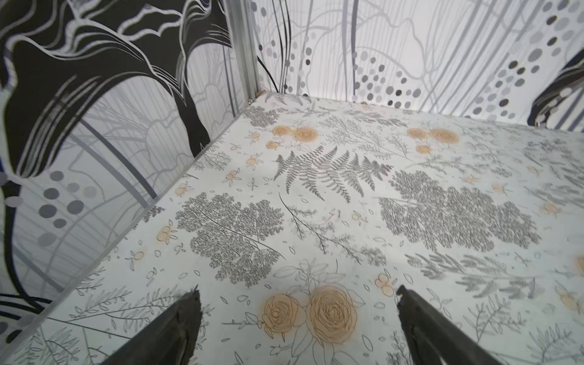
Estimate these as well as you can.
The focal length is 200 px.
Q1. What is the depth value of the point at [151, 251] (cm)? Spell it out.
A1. twenty centimetres

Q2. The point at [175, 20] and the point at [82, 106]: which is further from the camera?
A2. the point at [175, 20]

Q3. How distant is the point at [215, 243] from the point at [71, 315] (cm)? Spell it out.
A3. twelve centimetres

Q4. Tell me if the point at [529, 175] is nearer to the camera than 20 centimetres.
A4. no

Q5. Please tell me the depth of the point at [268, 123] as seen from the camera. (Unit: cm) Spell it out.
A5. thirty-five centimetres

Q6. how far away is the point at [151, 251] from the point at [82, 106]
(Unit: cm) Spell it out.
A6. sixteen centimetres

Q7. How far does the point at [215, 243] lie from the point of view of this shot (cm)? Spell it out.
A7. twenty centimetres

